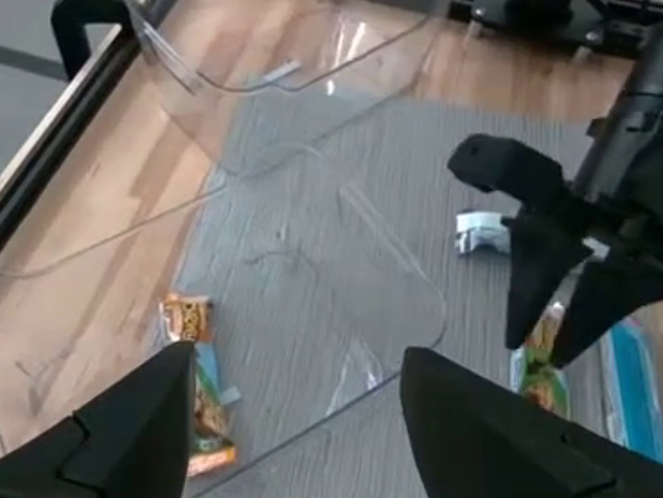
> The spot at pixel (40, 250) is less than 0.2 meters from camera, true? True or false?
false
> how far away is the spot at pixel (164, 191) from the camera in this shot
0.494 meters
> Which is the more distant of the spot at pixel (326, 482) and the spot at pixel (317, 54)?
the spot at pixel (317, 54)
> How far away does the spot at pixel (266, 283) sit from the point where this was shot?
0.459 meters
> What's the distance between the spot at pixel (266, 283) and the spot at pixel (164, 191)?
0.126 meters
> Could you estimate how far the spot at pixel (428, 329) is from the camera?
0.451 meters
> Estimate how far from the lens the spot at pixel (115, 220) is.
0.474 meters
